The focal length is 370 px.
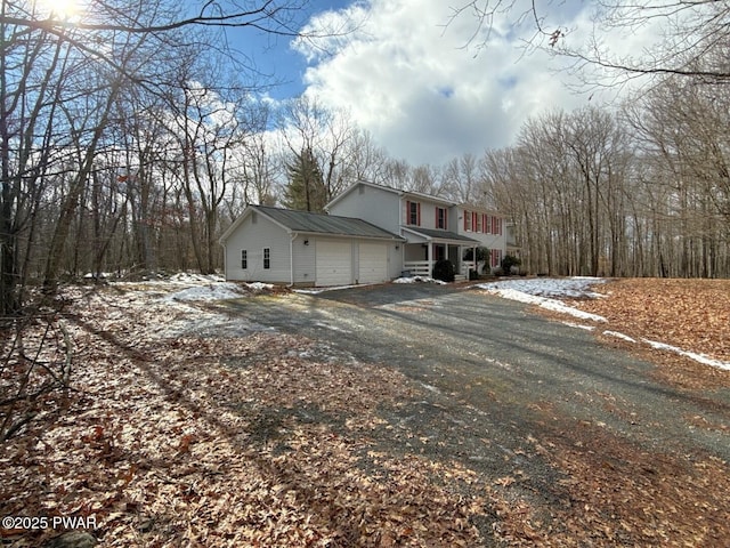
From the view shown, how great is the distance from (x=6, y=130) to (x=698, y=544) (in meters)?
6.76

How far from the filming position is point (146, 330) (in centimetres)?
758

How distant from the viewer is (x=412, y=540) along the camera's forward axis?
90.9 inches

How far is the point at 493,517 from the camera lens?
2553 millimetres

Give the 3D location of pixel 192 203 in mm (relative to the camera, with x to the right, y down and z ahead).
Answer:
(-10743, -4361, 22719)

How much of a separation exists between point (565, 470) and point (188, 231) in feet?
90.0

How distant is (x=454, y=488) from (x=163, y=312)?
343 inches

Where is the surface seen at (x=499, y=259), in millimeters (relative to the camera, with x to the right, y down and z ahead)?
(10498, -1117, 28625)

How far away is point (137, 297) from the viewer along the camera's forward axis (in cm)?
1154

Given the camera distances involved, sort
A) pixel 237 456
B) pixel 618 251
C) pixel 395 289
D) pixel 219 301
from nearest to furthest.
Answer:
pixel 237 456 < pixel 219 301 < pixel 395 289 < pixel 618 251

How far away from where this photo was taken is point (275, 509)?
2574 millimetres

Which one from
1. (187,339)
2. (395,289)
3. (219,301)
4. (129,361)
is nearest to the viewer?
(129,361)

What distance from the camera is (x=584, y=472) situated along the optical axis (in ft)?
10.4

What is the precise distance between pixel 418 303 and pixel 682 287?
34.8 feet

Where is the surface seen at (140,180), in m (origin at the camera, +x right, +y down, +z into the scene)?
(-3.10, -1.28, 5.05)

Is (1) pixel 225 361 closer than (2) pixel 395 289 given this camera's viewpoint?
Yes

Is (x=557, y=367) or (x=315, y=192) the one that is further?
(x=315, y=192)

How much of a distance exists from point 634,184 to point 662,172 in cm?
945

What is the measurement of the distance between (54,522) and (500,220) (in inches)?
1187

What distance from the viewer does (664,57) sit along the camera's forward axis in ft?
13.9

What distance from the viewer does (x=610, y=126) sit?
2614 cm

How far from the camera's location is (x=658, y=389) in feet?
17.4

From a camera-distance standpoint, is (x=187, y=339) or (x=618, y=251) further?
(x=618, y=251)
